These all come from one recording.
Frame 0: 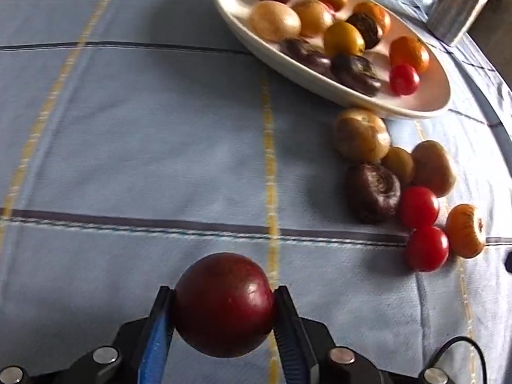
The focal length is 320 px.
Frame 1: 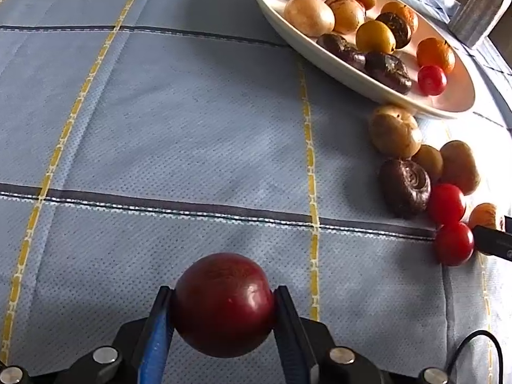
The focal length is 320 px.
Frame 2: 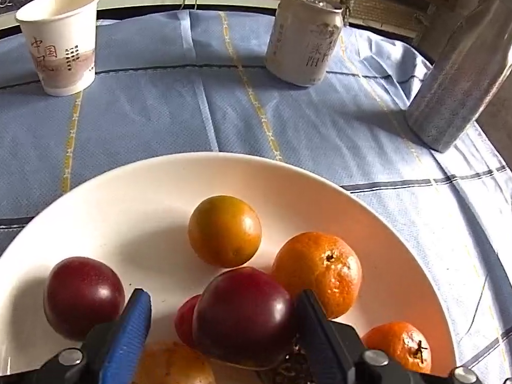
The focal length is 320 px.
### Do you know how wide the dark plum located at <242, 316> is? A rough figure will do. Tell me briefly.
Probably around 37 millimetres.

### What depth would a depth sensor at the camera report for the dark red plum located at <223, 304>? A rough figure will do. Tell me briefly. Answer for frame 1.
Close to 102 millimetres.

